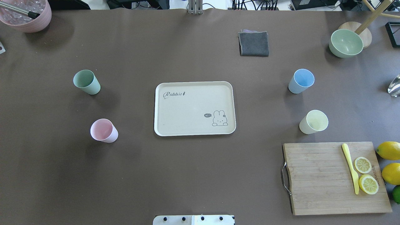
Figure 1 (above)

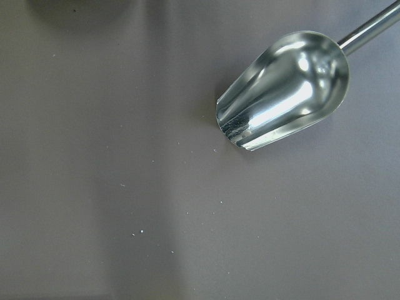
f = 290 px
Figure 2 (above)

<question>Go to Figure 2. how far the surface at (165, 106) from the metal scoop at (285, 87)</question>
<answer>They're about 0.138 m apart.</answer>
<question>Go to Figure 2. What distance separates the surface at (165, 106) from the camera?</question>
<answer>0.346 m from the camera.</answer>
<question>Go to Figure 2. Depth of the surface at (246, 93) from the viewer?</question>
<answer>That's 0.320 m.</answer>
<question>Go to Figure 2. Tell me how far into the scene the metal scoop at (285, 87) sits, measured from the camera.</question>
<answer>Approximately 0.315 m.</answer>
